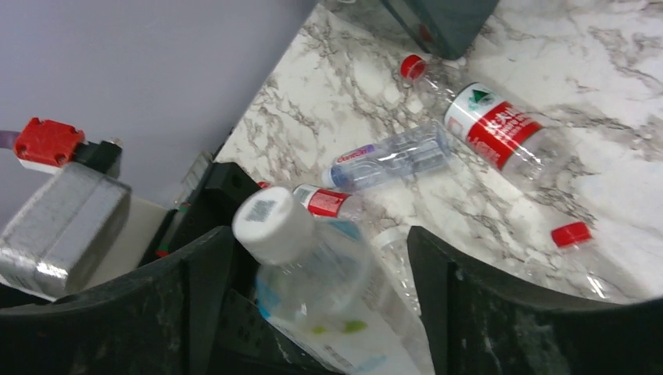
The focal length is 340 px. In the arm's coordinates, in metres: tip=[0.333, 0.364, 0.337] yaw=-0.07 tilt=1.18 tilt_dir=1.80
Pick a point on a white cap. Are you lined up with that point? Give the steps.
White cap: pixel (274, 226)
Spot straight below the gripper: (318, 231)
Gap right in the image ≈ -0.009 m
Gap up in the image ≈ 0.001 m
Image right, in the arm's axes = (cos(yaw), sin(yaw)) = (cos(-0.07), sin(-0.07)) = (0.998, -0.070)
Image up, in the arm's axes = (-sin(yaw), cos(yaw)) = (0.070, 0.998)
Move = gap right · image right + gap up · image up = -0.009 · (0.998, -0.070) + 0.001 · (0.070, 0.998) = (-0.009, 0.002) m
Goal = tip + move = (0.333, 0.364) + (-0.009, 0.002) = (0.324, 0.366) m
Length of the move = √((-0.009)² + 0.002²) = 0.009 m
Lined up (within 0.02 m)? 0.009 < 0.02, so yes
